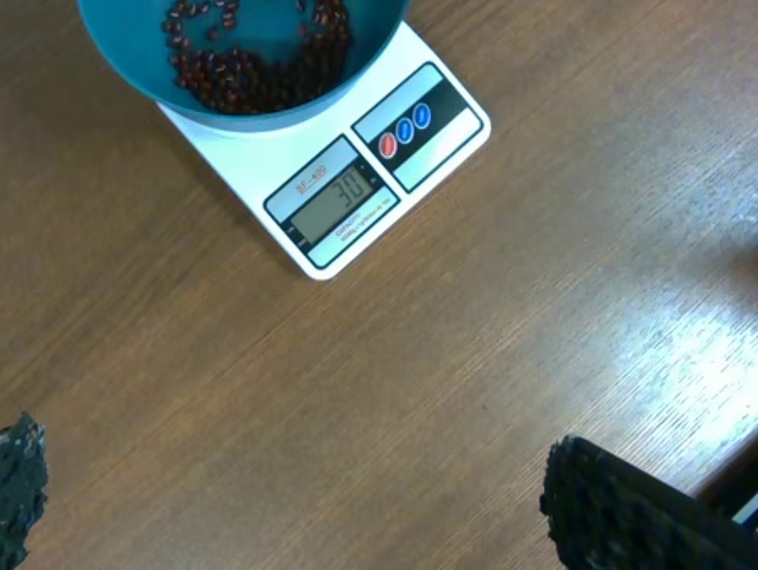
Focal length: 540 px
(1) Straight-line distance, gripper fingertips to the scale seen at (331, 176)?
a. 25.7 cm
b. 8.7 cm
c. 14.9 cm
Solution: a. 25.7 cm
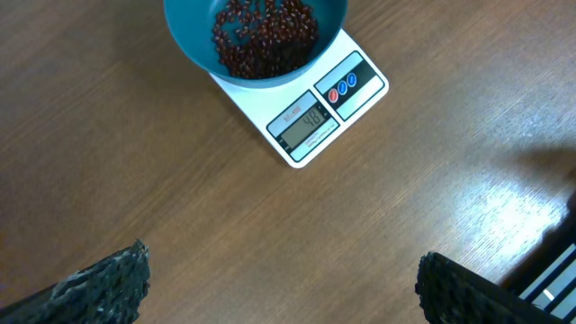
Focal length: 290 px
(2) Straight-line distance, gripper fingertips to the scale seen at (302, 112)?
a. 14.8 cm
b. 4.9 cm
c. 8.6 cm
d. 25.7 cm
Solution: d. 25.7 cm
